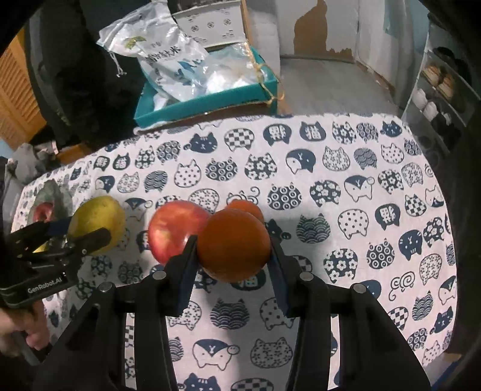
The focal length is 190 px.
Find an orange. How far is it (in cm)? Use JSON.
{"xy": [233, 242], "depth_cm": 9.3}
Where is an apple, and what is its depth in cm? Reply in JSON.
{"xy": [177, 220], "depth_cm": 15.6}
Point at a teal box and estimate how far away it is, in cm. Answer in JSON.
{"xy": [146, 117], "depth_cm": 37.8}
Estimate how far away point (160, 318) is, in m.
0.05
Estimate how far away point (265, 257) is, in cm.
9.7
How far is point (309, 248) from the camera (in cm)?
18.4
